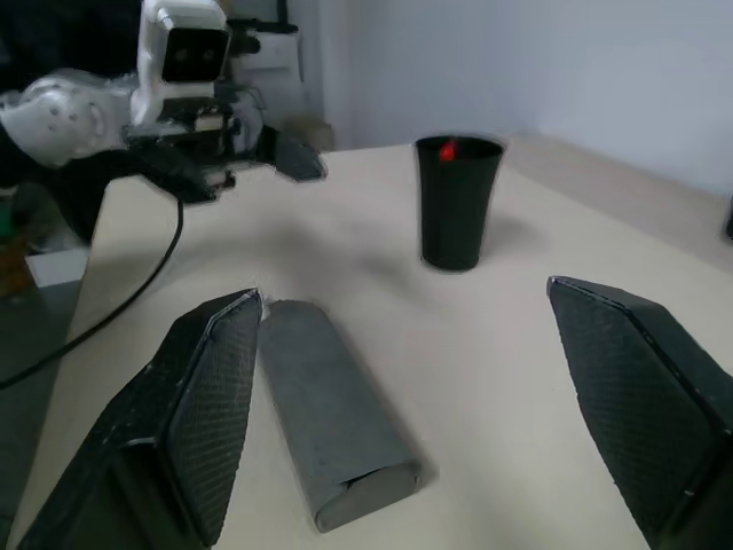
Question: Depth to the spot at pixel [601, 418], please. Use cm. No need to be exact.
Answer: 8 cm

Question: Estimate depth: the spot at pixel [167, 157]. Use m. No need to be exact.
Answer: 0.28 m

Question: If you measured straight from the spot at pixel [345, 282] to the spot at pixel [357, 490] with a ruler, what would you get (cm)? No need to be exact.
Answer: 23 cm

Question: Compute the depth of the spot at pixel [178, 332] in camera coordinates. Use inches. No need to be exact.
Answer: 3 in

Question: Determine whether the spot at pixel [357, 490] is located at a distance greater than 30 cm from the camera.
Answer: no

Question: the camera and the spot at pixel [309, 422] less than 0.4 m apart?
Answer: yes

